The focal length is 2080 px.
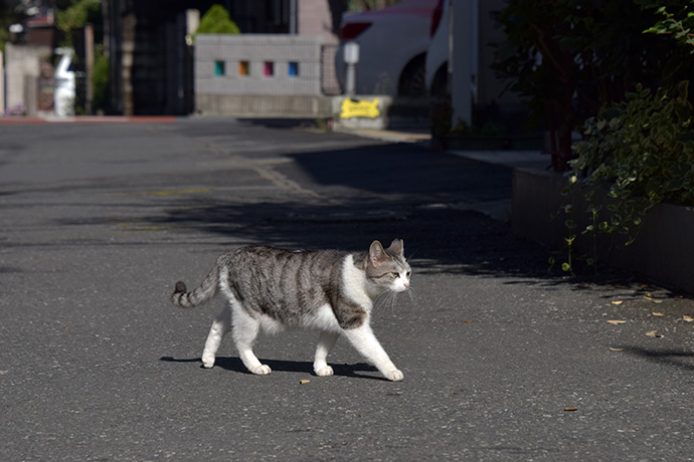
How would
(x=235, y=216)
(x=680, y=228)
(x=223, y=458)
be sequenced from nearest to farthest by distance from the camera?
(x=223, y=458) → (x=680, y=228) → (x=235, y=216)

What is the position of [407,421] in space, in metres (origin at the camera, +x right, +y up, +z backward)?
(0.29, -0.90, -9.76)

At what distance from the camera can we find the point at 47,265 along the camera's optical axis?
1852cm

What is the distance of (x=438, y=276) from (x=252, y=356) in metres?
6.16

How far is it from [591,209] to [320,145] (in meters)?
35.5

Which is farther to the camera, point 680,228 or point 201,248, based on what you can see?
point 201,248

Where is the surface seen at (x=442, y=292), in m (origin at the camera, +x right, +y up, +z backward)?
(0.74, -0.48, -16.13)

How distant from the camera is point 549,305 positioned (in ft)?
49.5

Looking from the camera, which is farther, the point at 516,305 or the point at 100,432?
the point at 516,305

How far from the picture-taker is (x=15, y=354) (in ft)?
40.6

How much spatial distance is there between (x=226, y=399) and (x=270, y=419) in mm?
763

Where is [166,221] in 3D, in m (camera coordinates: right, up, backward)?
(-2.17, 0.11, -24.93)

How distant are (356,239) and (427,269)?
3.39 m

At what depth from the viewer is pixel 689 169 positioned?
51.7 ft

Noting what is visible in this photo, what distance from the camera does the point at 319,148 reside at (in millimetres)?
50260

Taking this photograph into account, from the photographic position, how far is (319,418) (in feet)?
32.3

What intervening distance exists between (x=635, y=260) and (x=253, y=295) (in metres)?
6.32

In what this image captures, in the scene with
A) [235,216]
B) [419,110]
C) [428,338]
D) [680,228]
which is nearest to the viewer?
[428,338]

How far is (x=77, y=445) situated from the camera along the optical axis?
9.07 metres

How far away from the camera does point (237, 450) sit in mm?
8924

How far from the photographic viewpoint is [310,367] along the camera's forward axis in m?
12.0

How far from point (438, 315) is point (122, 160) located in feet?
104

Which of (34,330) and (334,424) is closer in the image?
(334,424)
